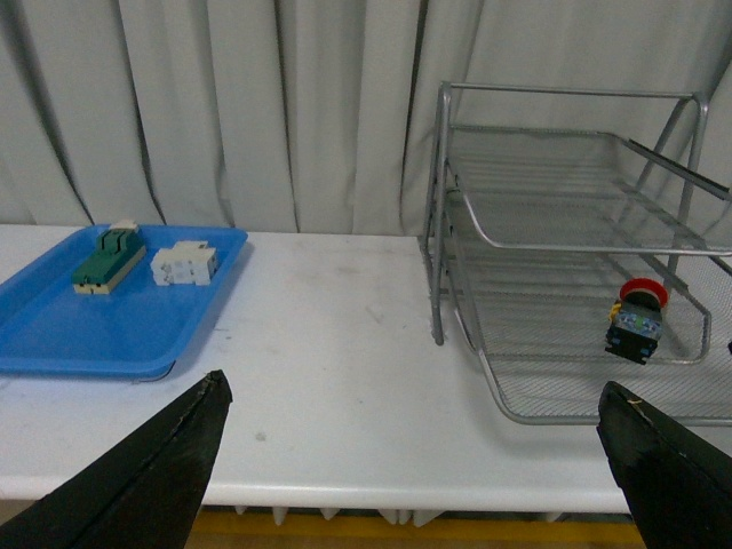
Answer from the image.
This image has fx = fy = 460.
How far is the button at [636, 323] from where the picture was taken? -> It's roughly 37.2 centimeters from the lens.
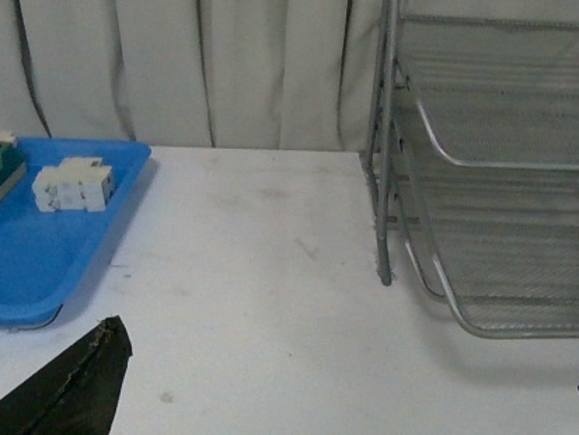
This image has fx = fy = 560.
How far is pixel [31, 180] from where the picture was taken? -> It's roughly 68.1 centimeters from the lens.
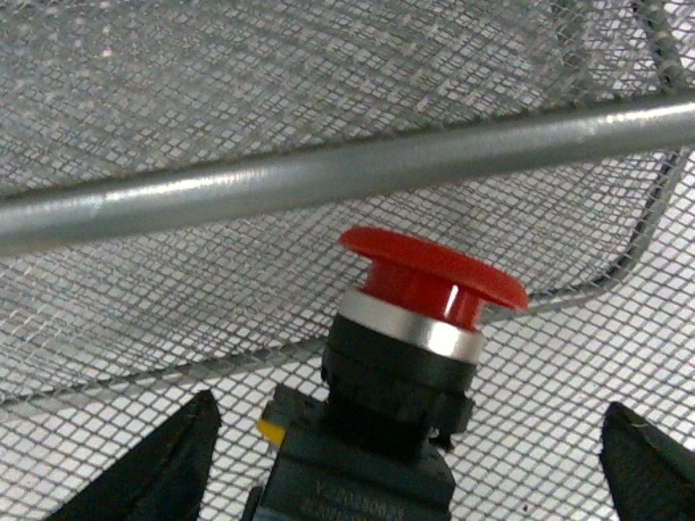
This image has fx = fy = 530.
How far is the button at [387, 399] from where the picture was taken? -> It's roughly 9.0 centimeters from the lens.
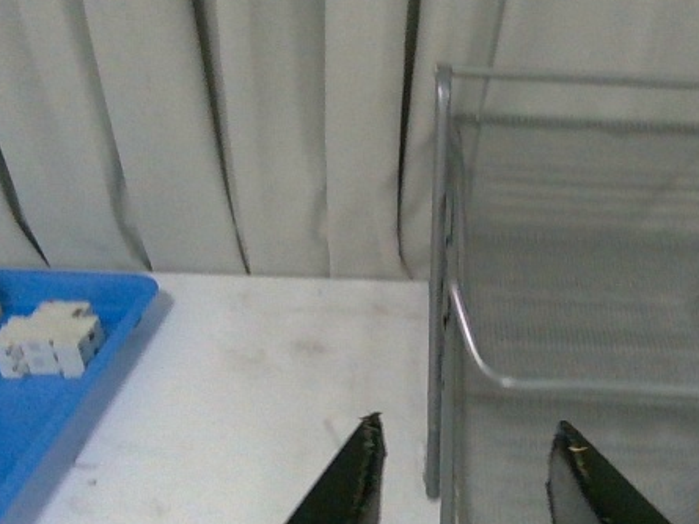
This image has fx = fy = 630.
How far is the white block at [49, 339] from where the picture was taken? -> It's roughly 54.4 centimeters from the lens.
